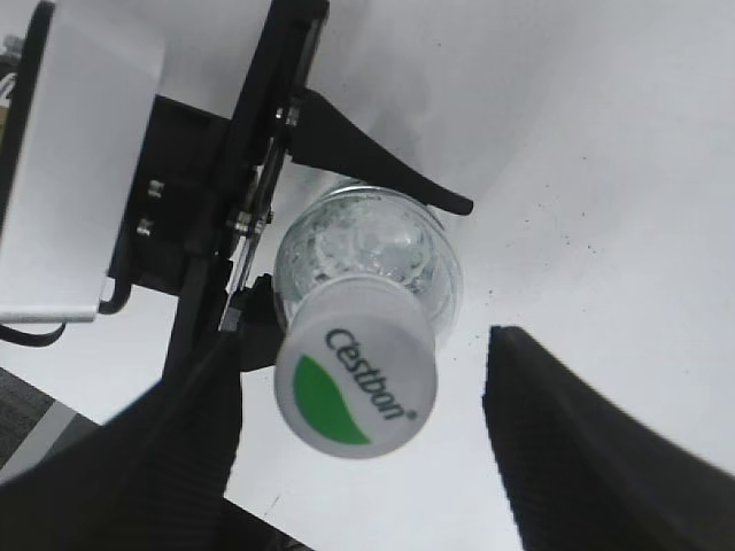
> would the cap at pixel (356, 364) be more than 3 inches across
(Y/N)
N
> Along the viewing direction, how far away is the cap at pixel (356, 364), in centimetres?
11.1
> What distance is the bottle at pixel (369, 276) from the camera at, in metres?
0.126
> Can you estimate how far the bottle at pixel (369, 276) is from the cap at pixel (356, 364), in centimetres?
2.3
